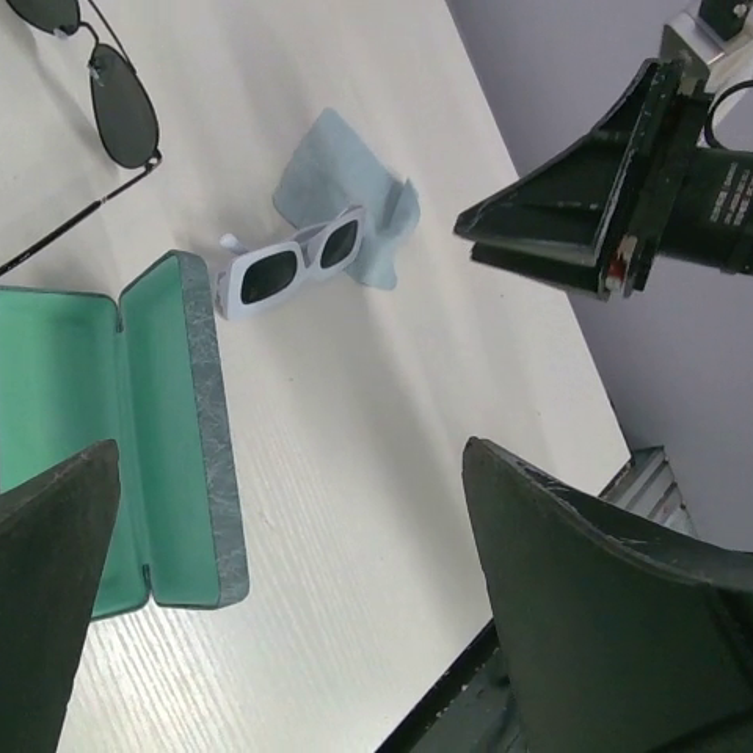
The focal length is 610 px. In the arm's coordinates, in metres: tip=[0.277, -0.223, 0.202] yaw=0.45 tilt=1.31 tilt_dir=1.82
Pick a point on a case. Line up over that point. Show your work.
Case: at (85, 369)
Spot straight below the gripper: (52, 530)
Gap right in the image ≈ 0.006 m
Gap up in the image ≈ 0.083 m
Image right, in the arm's axes = (cos(yaw), sin(yaw)) = (cos(0.45), sin(0.45)) = (0.900, 0.435)
Image up, in the arm's axes = (-sin(yaw), cos(yaw)) = (-0.435, 0.900)
Move = gap right × image right + gap up × image up = 0.006 × (0.900, 0.435) + 0.083 × (-0.435, 0.900) = (-0.031, 0.077) m
Goal = tip + move = (0.277, -0.223) + (-0.031, 0.077) = (0.246, -0.146) m
Length of the move = √((-0.031)² + 0.077²) = 0.083 m
Lined up before moving (within 0.02 m)? 0.083 ≥ 0.02, so no
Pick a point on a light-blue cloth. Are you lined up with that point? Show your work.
Light-blue cloth: at (333, 171)
Spot straight below the gripper: (52, 530)
Gap right in the image ≈ 0.178 m
Gap up in the image ≈ 0.292 m
Image right, in the arm's axes = (cos(yaw), sin(yaw)) = (cos(0.45), sin(0.45)) = (0.900, 0.435)
Image up, in the arm's axes = (-sin(yaw), cos(yaw)) = (-0.435, 0.900)
Move = gap right × image right + gap up × image up = 0.178 × (0.900, 0.435) + 0.292 × (-0.435, 0.900) = (0.033, 0.340) m
Goal = tip + move = (0.277, -0.223) + (0.033, 0.340) = (0.310, 0.117) m
Length of the move = √(0.033² + 0.340²) = 0.342 m
Lined up (within 0.02 m)? 0.342 ≥ 0.02, so no
